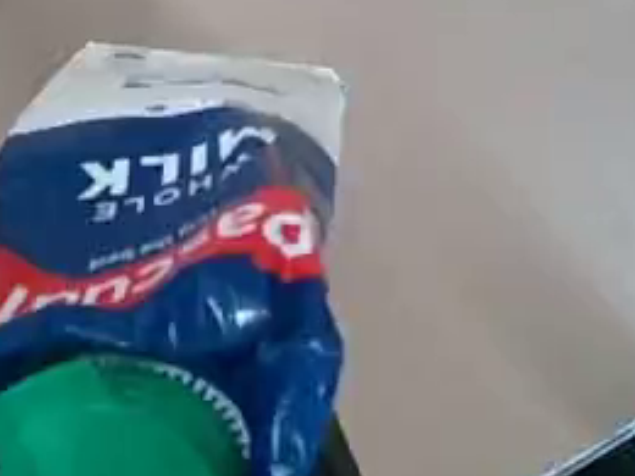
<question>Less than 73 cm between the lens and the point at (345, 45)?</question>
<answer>yep</answer>
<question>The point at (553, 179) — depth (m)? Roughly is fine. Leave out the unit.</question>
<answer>0.62</answer>
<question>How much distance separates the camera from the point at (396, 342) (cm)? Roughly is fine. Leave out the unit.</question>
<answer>66</answer>
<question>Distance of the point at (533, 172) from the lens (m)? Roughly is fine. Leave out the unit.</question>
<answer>0.61</answer>
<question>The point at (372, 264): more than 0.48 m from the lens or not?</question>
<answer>yep</answer>
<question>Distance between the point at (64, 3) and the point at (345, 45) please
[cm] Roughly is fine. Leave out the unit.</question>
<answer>17</answer>
